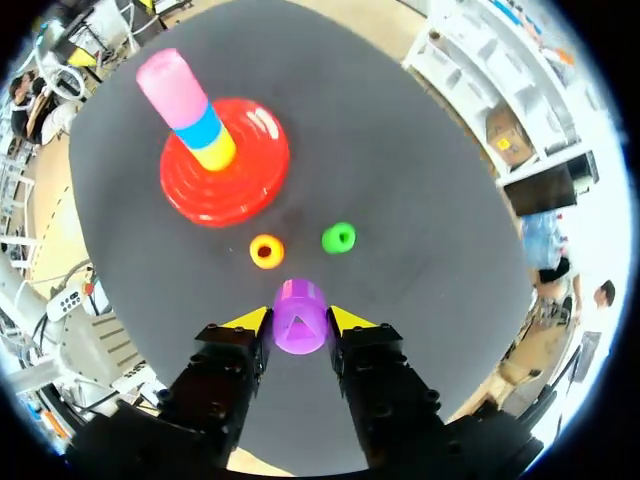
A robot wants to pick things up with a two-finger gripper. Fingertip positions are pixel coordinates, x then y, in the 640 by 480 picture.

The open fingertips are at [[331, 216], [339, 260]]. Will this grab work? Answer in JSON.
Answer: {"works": true}

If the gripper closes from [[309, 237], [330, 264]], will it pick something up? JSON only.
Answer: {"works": false, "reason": "slips"}

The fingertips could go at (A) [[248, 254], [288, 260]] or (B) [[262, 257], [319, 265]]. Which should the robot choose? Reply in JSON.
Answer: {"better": "A", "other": "finger_hits_object"}

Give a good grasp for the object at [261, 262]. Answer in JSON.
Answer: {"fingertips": [[246, 250], [291, 251]]}

